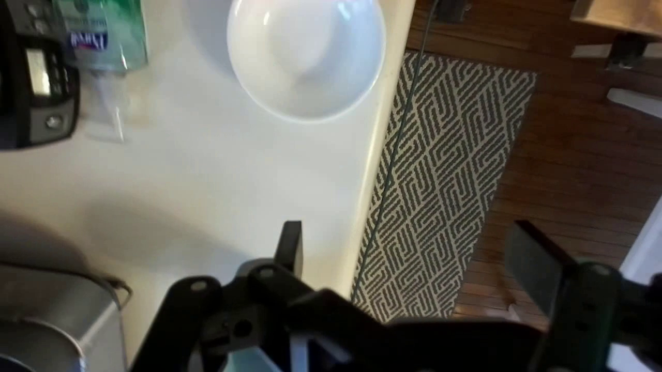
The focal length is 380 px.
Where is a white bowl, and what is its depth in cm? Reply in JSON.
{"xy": [306, 44], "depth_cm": 35.5}
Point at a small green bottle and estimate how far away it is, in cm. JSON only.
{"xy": [104, 37], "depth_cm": 32.8}
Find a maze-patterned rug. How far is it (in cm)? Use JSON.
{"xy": [472, 96], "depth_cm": 125.5}
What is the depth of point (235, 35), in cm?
32.5
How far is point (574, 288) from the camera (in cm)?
10.0
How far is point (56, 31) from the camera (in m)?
0.334
